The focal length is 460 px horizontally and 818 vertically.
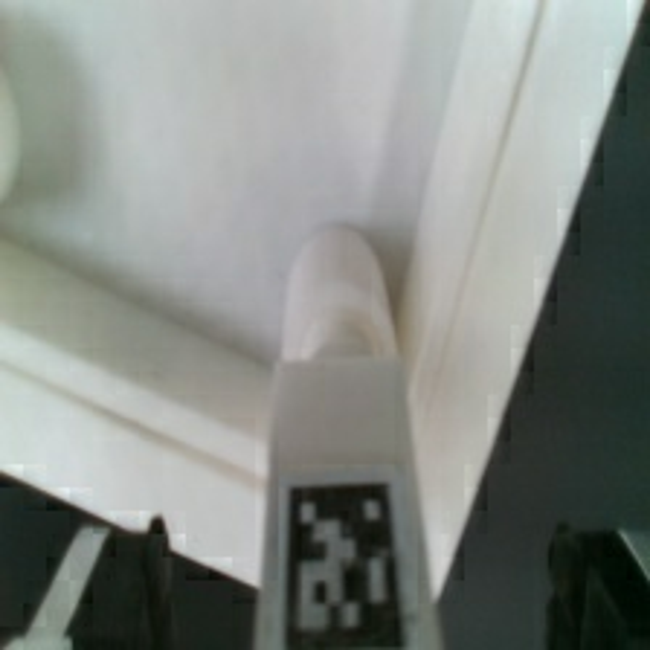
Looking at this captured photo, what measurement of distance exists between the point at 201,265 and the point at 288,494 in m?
0.069

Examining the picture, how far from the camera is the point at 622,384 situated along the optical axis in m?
0.161

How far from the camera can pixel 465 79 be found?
122 mm

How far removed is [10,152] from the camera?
12.6 cm

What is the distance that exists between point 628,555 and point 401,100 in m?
0.085

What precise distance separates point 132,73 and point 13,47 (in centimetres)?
3.2

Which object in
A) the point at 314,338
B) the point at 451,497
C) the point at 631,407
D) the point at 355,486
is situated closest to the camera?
the point at 355,486

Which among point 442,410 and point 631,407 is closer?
point 442,410

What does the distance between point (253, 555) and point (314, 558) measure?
0.064 metres

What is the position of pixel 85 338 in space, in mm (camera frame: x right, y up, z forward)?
(-67, -3, 127)

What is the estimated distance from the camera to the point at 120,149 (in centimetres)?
13.3

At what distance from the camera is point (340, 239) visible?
134 millimetres

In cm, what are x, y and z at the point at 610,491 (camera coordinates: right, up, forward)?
(10.6, -3.6, 17.3)

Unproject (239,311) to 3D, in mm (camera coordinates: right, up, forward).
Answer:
(-29, 1, 146)

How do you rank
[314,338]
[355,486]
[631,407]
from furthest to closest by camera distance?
[631,407]
[314,338]
[355,486]

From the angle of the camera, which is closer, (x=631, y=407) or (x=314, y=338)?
(x=314, y=338)

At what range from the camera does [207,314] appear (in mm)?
146

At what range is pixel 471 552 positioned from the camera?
17.9 cm

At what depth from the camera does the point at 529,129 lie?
4.31 inches

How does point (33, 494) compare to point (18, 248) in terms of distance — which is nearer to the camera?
point (18, 248)

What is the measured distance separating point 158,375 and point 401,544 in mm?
79

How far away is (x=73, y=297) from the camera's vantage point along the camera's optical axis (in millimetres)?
134

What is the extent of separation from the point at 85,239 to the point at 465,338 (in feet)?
0.369
